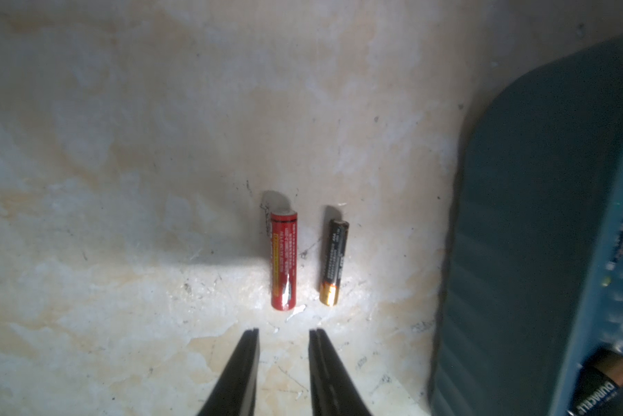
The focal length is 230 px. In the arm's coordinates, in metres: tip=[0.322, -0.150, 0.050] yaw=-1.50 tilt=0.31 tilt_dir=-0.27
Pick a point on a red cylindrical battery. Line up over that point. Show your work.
Red cylindrical battery: pixel (284, 261)
Going straight down, the gripper lands at: (285, 306)
Gap right in the image ≈ 0.000 m
Gap up in the image ≈ 0.022 m
Image right, in the arm's axes = (cos(yaw), sin(yaw)) = (cos(-1.50), sin(-1.50)) = (0.071, -0.997)
Image up, in the arm's axes = (-sin(yaw), cos(yaw)) = (0.997, 0.071)
Move = gap right × image right + gap up × image up = 0.000 × (0.071, -0.997) + 0.022 × (0.997, 0.071) = (0.022, 0.002) m
Goal = tip + move = (0.322, -0.150) + (0.022, 0.002) = (0.344, -0.148) m
Distance to move = √(0.022² + 0.002²) = 0.022 m
Lined up before moving (within 0.02 m)? 0.022 ≥ 0.02, so no
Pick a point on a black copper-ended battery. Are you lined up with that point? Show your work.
Black copper-ended battery: pixel (334, 262)
Going straight down, the gripper lands at: (285, 306)
Gap right in the image ≈ 0.025 m
Gap up in the image ≈ 0.019 m
Image right, in the arm's axes = (cos(yaw), sin(yaw)) = (cos(-1.50), sin(-1.50)) = (0.071, -0.997)
Image up, in the arm's axes = (-sin(yaw), cos(yaw)) = (0.997, 0.071)
Move = gap right × image right + gap up × image up = 0.025 × (0.071, -0.997) + 0.019 × (0.997, 0.071) = (0.021, -0.024) m
Goal = tip + move = (0.322, -0.150) + (0.021, -0.024) = (0.343, -0.174) m
Distance to move = √(0.021² + (-0.024)²) = 0.032 m
Lined up (within 0.02 m)? 0.032 ≥ 0.02, so no
